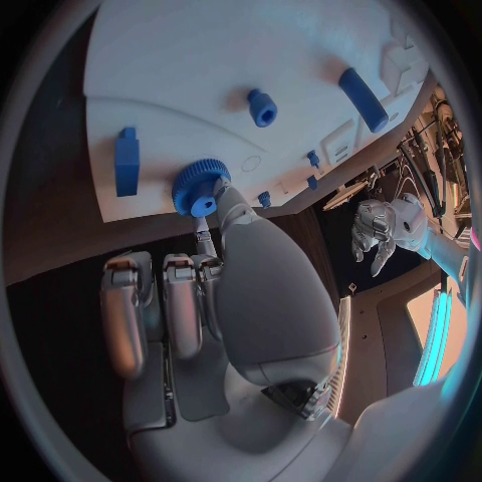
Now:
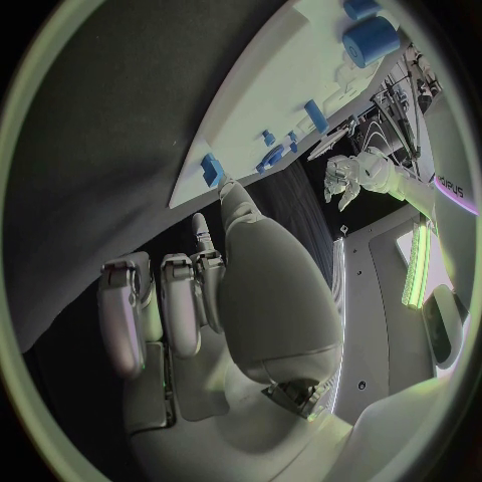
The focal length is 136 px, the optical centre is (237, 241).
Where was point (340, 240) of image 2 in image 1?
[348, 298]
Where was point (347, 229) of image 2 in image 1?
[356, 288]
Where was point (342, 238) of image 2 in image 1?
[350, 297]
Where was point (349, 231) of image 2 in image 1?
[358, 290]
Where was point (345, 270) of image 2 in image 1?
[350, 332]
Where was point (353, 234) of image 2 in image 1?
[362, 294]
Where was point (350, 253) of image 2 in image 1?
[357, 314]
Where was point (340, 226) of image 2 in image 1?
[349, 284]
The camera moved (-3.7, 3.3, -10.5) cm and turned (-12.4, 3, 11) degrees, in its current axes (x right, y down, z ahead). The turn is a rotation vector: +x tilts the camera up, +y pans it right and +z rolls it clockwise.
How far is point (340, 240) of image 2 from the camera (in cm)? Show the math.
Match in image 1: (348, 298)
Lens distortion: too large to triangulate
Depth ~ 228.7 cm
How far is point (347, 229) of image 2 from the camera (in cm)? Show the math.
Match in image 1: (356, 288)
Lens distortion: too large to triangulate
Depth ~ 220.5 cm
